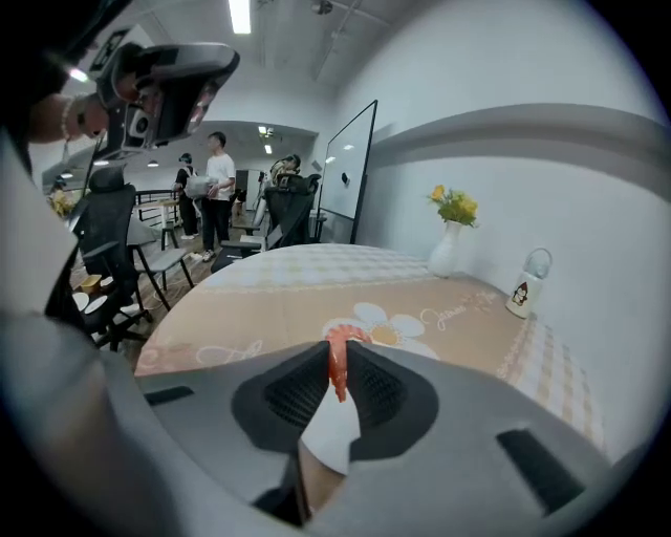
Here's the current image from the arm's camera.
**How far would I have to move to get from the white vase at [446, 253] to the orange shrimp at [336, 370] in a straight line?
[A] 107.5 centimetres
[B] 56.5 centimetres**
B

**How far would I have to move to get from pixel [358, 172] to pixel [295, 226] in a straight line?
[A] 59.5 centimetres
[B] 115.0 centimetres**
A

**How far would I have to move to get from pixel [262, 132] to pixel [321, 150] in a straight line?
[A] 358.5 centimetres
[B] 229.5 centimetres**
A

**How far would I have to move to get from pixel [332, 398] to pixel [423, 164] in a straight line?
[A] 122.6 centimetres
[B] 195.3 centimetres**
A

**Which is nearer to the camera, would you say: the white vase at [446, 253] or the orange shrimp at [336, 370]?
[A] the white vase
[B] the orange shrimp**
B

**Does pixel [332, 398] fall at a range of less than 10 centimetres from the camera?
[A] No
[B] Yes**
A

